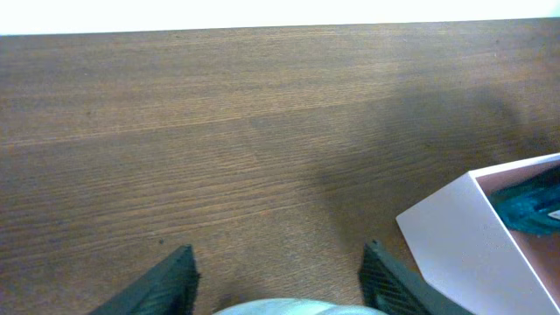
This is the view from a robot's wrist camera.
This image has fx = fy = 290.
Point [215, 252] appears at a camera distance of 22.4 cm.
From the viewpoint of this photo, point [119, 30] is 33.2 cm away.
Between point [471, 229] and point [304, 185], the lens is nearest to point [471, 229].
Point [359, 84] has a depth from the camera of 35.8 cm.
